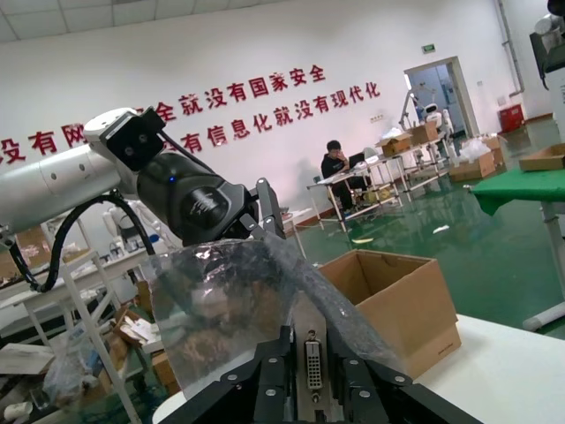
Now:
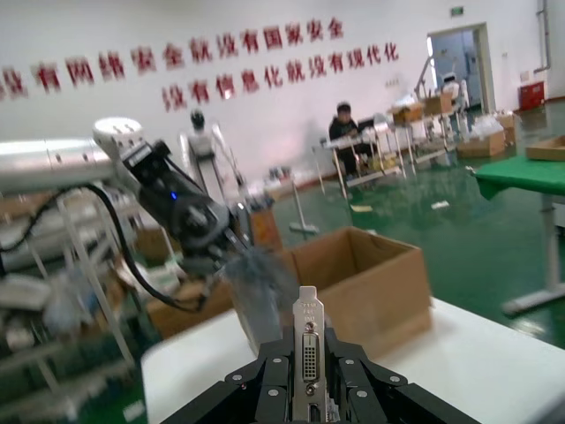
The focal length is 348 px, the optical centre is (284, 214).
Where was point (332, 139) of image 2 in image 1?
[325, 176]
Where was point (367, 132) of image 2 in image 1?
[359, 166]
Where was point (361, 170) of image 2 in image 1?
[357, 203]
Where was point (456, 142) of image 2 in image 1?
[447, 167]
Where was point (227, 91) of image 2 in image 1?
[219, 140]
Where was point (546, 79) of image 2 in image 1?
[523, 102]
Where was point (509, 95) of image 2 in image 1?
[490, 119]
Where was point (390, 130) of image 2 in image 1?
[381, 162]
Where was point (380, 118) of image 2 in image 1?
[370, 152]
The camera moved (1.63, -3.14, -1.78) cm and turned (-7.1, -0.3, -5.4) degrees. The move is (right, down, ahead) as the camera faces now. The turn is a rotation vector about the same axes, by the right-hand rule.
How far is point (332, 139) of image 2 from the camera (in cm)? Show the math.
Same point in image 1: (325, 176)
Lens distortion: small
Without the rotation = (325, 176) rotated by (7.1, 0.3, 5.4) degrees = (333, 136)
Disparity in y = 136 − 139 = -3 px, too small to triangulate
Depth by eye ≈ 483.7 cm
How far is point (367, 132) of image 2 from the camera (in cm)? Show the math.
Same point in image 1: (359, 166)
Lens distortion: small
Without the rotation = (359, 166) rotated by (7.1, 0.3, 5.4) degrees = (369, 129)
Disparity in y = 129 − 132 = -3 px, too small to triangulate
Depth by eye ≈ 447.1 cm
